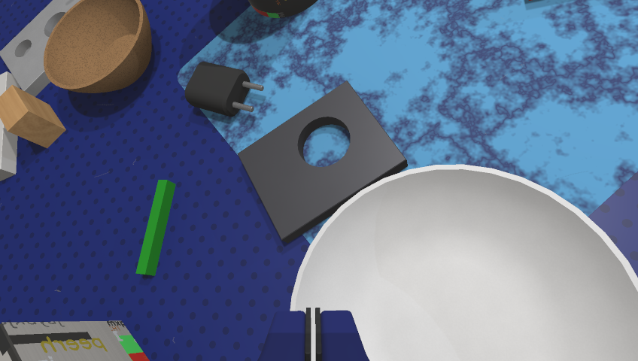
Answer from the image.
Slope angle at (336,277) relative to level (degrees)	38
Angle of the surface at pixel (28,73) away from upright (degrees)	90
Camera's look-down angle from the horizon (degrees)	65
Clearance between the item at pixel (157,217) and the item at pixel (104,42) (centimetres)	10
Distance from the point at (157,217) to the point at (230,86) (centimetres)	11
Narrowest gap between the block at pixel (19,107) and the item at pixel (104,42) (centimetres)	3
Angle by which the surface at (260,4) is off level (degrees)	88
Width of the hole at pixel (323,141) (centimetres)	4
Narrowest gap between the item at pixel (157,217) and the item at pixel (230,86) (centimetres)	6
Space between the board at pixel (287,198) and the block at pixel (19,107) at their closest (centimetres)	20
